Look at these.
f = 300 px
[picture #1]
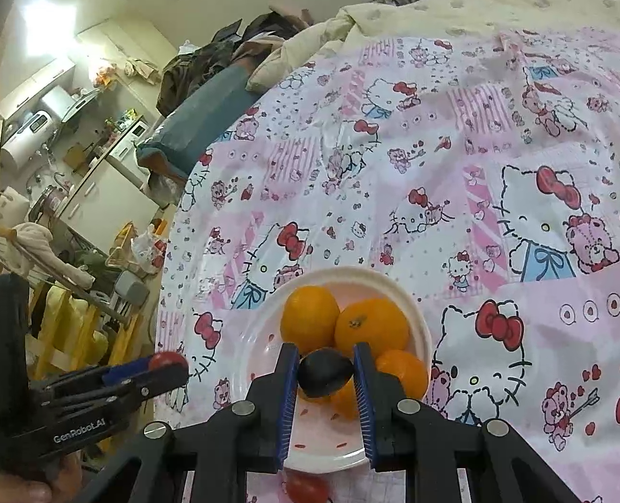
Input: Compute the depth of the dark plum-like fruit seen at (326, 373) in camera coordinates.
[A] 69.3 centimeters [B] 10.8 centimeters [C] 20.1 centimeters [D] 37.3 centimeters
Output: B
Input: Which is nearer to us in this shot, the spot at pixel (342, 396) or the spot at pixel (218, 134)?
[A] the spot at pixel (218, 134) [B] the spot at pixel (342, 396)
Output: B
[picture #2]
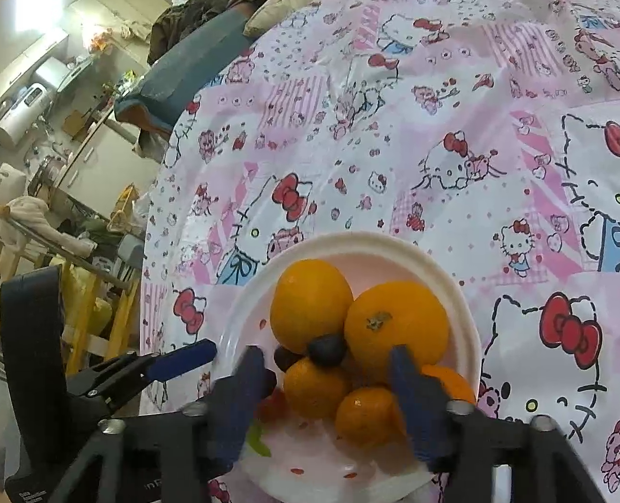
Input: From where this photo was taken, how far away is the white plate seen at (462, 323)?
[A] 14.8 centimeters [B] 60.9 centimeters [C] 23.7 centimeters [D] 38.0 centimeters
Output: A
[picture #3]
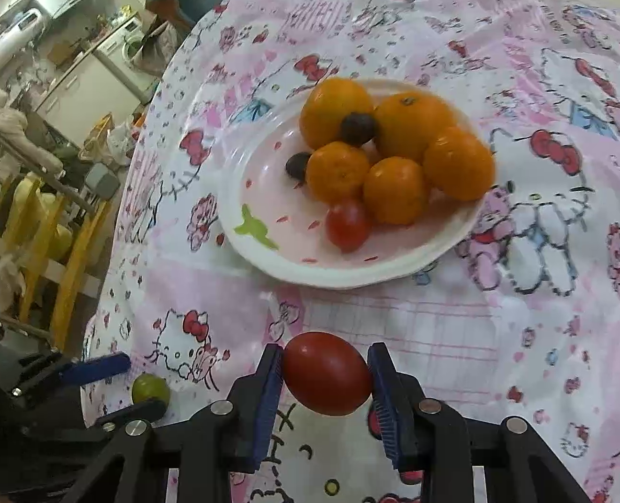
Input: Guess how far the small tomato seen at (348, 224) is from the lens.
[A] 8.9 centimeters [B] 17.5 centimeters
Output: B
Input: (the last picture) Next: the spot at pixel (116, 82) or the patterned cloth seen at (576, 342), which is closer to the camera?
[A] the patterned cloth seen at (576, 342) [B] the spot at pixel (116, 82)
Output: A
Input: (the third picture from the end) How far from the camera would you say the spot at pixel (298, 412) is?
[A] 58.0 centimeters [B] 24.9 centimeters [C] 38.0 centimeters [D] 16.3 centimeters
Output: B
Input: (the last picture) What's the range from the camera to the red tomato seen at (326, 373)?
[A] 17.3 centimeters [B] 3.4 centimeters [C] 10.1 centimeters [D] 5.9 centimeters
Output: C
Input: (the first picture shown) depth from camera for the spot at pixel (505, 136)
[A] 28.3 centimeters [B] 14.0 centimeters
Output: A
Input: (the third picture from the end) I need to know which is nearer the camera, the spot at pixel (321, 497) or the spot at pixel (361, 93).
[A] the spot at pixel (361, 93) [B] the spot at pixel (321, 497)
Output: B
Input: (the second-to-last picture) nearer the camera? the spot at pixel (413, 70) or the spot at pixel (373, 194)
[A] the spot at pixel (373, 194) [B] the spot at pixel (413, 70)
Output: A
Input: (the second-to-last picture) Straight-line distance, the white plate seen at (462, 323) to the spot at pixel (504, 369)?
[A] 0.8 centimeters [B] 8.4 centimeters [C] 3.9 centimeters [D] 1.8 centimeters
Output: C
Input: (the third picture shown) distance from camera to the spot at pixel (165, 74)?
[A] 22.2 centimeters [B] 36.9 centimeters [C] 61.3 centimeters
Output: B
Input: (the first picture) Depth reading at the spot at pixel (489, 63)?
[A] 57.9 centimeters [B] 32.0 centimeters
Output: B
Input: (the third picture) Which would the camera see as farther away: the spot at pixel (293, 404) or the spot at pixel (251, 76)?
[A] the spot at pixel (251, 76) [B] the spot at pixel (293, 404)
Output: A
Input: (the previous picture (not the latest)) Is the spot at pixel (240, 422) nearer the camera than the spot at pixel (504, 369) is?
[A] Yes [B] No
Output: A
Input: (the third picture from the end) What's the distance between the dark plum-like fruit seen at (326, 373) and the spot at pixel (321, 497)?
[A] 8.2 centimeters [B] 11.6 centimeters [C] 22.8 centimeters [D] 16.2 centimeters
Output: D
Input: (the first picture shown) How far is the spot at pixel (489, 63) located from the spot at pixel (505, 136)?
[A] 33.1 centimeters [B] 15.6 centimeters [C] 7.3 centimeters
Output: B
